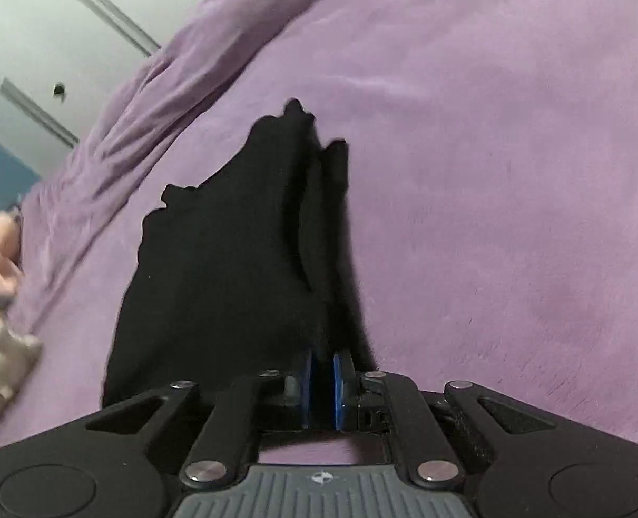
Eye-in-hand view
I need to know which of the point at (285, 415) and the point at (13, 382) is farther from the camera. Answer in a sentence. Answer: The point at (13, 382) is the farther one.
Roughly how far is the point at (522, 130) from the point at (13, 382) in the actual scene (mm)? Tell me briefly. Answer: Just about 1004 millimeters.
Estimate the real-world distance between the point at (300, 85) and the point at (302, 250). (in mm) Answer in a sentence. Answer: It comes to 262 millimeters.
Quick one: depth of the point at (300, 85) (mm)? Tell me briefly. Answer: 383 millimeters or so.
